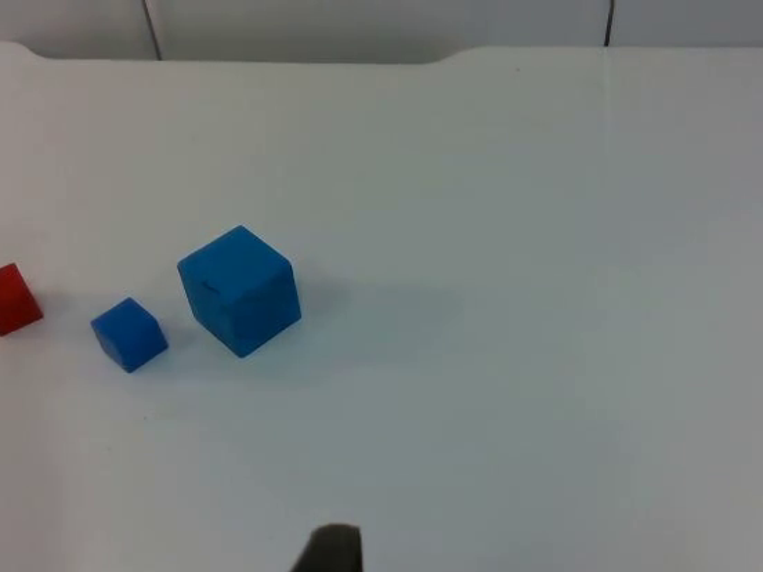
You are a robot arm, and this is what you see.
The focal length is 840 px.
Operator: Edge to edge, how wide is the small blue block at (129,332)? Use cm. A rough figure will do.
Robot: It measures about 3 cm.
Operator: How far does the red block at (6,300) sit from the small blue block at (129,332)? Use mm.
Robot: That's roughly 89 mm.
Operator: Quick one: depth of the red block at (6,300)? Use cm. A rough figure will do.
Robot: I'd estimate 52 cm.
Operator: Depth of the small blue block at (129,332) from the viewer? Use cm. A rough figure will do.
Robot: The camera is 49 cm from the small blue block at (129,332).
